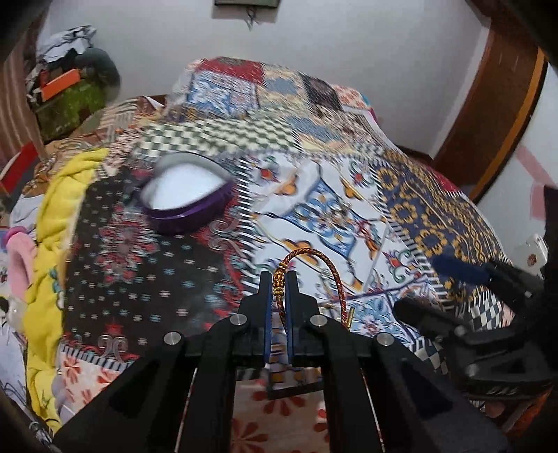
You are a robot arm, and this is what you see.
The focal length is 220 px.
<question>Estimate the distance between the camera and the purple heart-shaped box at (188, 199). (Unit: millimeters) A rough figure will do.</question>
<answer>198 mm.</answer>
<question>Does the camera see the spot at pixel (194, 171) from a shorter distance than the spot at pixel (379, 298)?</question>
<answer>No.</answer>
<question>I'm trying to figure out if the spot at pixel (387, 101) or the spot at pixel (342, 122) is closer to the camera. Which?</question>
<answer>The spot at pixel (342, 122).</answer>
